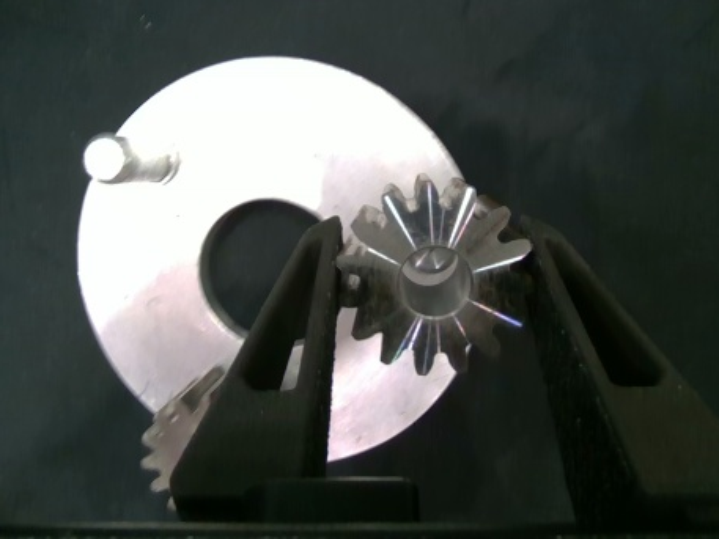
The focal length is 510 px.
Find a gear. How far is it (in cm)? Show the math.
Location: (428, 258)
Endpoints: (417, 371), (442, 194)
Size in pixels = √((442 − 417)² + (371 − 194)²) = 179 px
True size ≈ 3.8 cm
Depth = focal length × true size / size in pixels = 510 × 3.8 / 179 = 10.8 cm
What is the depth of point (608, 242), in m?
0.162
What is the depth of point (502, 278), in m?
0.106
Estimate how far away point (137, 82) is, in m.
0.169
